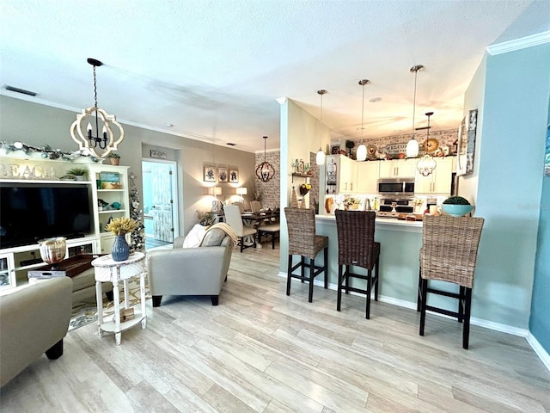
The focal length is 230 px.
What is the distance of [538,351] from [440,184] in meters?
3.89

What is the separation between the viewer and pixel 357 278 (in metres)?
3.02

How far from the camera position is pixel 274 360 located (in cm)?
188

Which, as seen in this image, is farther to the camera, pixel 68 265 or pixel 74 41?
pixel 68 265

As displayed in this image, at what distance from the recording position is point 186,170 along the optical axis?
5848mm

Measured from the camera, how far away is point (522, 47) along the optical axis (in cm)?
206

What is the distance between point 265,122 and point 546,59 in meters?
3.77

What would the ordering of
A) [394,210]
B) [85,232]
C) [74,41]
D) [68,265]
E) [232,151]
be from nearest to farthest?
[74,41] < [68,265] < [85,232] < [394,210] < [232,151]

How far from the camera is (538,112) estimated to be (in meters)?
2.03

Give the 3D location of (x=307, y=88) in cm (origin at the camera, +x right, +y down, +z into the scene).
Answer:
(44, -160, 309)

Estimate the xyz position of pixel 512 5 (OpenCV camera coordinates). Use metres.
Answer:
(1.73, -1.46, 1.66)

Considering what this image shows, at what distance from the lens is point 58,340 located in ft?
6.01

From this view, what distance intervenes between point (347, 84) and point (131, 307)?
145 inches

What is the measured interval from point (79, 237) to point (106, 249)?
1.74 ft

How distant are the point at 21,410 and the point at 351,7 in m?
3.50

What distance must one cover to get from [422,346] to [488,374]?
436 mm

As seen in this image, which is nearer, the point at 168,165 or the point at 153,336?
the point at 153,336

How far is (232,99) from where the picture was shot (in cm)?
351

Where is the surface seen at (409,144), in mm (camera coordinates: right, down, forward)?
(1771, -809, 3004)

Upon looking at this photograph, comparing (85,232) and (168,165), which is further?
(168,165)

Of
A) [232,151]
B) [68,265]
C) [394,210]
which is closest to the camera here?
[68,265]

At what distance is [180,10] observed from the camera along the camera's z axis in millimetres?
1737

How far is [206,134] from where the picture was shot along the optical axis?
5.77 metres
